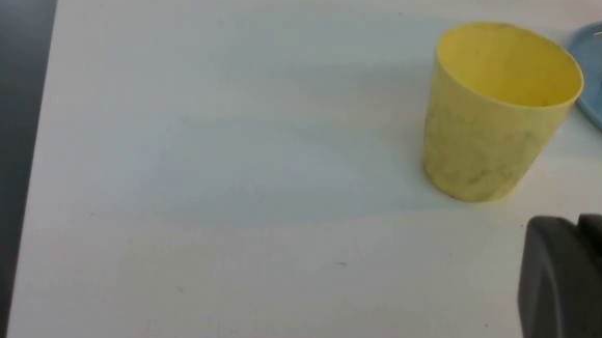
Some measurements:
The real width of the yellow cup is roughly 0.073 m.
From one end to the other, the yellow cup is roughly 0.106 m.
